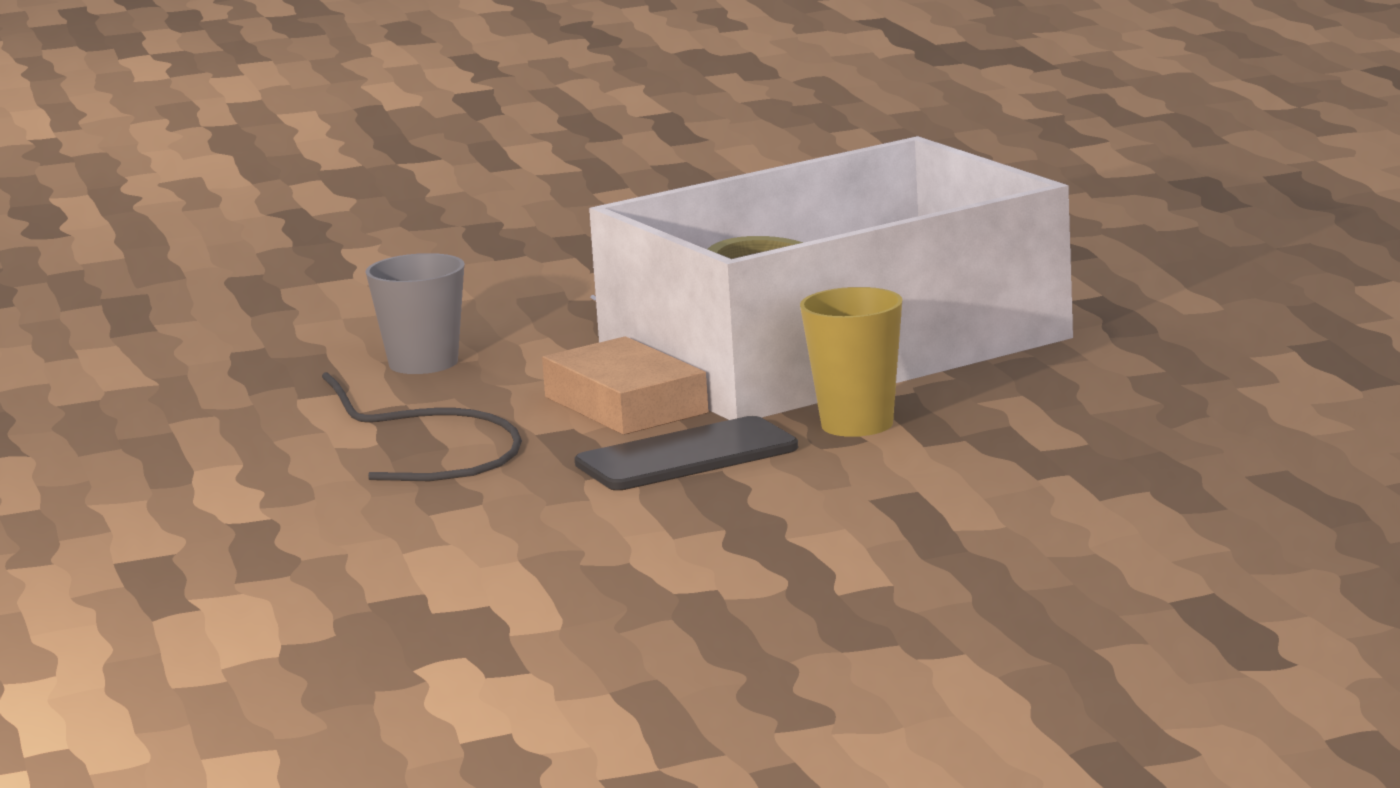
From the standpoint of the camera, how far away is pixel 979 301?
108.24 inches

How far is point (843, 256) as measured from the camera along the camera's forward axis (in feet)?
8.776

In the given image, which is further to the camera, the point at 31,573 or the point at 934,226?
the point at 934,226

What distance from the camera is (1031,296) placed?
277.4 cm

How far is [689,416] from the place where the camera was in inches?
105.49

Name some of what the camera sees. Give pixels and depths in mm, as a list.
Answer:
- cup (853, 357): 2593 mm

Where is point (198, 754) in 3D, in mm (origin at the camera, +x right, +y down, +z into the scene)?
(-293, 211, 2157)

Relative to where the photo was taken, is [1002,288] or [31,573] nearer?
[31,573]

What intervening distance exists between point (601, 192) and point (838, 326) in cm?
73.6

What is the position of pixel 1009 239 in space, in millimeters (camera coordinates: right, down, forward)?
(231, -115, 2750)

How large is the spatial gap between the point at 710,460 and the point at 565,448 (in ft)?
0.403

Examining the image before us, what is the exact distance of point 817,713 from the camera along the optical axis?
7.083ft

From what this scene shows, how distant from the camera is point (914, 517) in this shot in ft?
8.063

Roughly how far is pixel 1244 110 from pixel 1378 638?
50.29 inches

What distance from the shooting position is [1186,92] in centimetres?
349.7

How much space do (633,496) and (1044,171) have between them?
853 mm

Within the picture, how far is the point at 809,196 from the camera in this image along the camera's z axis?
288.0 centimetres
